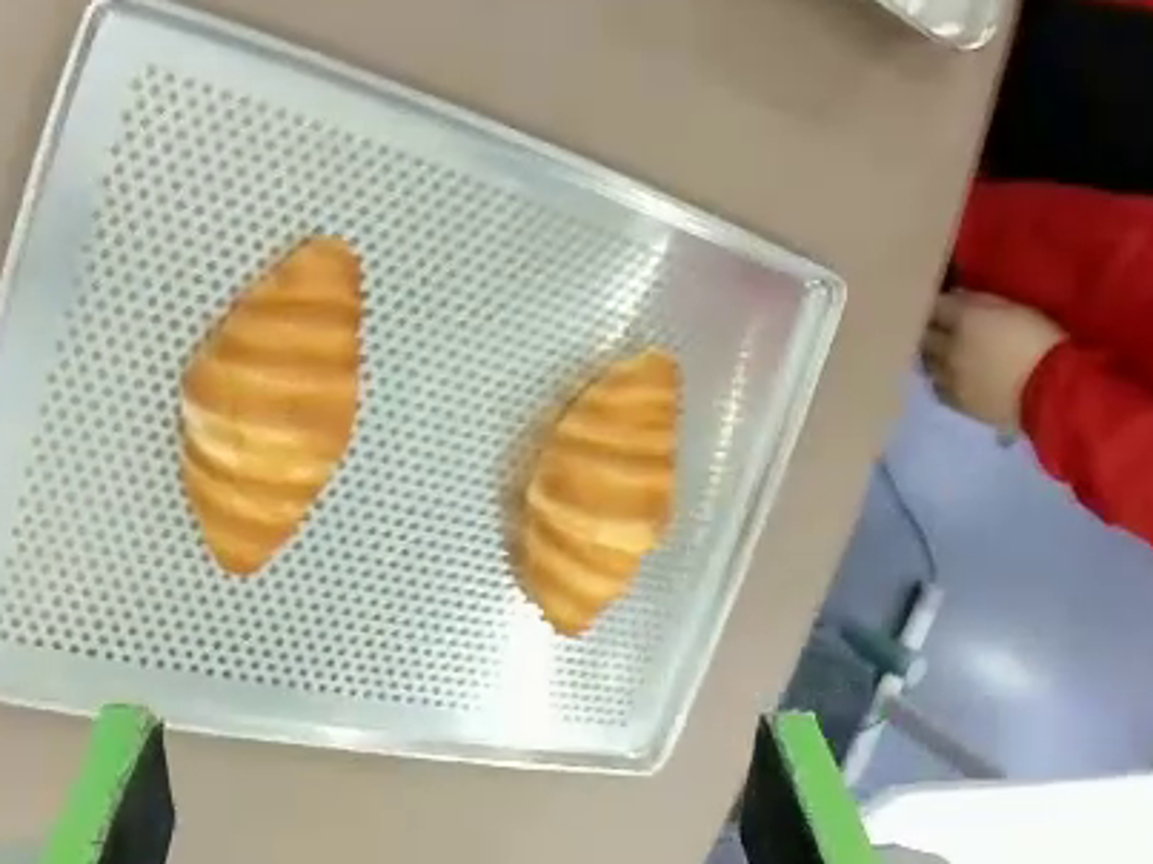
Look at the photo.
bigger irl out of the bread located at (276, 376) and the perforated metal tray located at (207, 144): the perforated metal tray
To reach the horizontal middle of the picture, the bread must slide right.
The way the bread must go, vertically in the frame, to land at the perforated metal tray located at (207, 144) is up.
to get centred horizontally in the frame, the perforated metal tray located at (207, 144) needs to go right.
